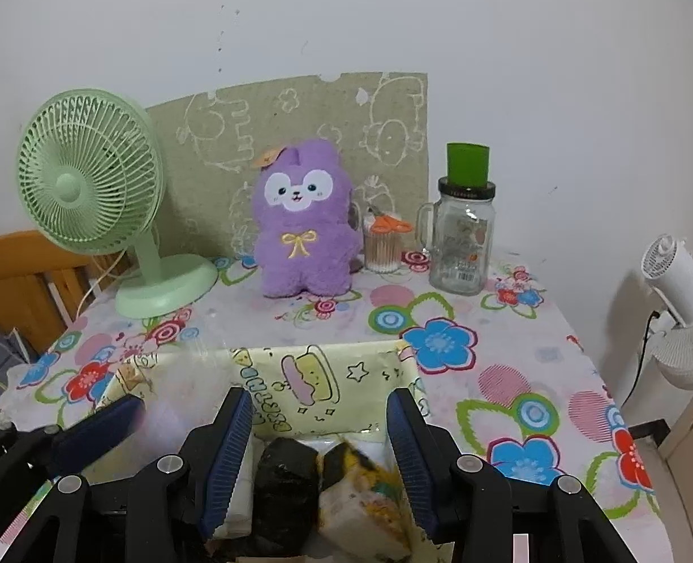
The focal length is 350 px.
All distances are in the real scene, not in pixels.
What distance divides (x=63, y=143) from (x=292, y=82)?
1.067ft

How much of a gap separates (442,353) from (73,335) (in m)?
0.502

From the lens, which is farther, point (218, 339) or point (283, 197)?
point (283, 197)

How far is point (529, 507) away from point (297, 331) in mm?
345

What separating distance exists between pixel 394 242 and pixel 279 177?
180 mm

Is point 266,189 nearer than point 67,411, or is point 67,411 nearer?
point 67,411

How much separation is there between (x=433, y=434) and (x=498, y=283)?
1.376 feet

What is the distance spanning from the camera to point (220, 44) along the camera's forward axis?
417 mm

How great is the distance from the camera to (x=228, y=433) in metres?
0.088

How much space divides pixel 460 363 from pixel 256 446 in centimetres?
21.1

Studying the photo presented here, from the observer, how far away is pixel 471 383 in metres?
0.304

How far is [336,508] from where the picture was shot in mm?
141

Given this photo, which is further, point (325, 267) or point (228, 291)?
point (228, 291)

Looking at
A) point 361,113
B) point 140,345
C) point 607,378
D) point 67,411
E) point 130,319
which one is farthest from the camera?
point 607,378

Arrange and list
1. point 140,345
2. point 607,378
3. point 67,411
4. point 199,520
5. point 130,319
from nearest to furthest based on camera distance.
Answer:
point 199,520 < point 67,411 < point 140,345 < point 130,319 < point 607,378

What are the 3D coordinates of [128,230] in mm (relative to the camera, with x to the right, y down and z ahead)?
(-262, -67, 362)

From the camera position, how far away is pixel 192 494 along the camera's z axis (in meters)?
0.064

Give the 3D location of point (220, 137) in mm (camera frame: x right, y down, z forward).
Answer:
(-193, -231, 492)

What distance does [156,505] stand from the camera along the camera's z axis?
0.055 m

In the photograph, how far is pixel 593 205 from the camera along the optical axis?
0.505 meters

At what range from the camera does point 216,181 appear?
20.75 inches

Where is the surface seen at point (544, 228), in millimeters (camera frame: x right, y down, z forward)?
(347, -98, 535)

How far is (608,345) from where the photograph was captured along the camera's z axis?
0.646 metres
